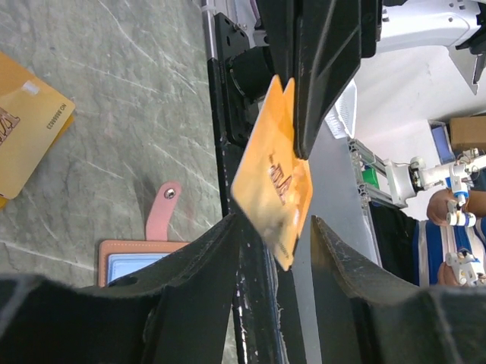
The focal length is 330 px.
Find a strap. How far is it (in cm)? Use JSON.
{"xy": [168, 192], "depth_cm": 28.3}
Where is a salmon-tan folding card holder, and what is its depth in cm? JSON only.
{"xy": [126, 255], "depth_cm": 25.0}
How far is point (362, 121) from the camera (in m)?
2.086
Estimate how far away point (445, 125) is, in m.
2.299
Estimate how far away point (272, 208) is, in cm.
14.6
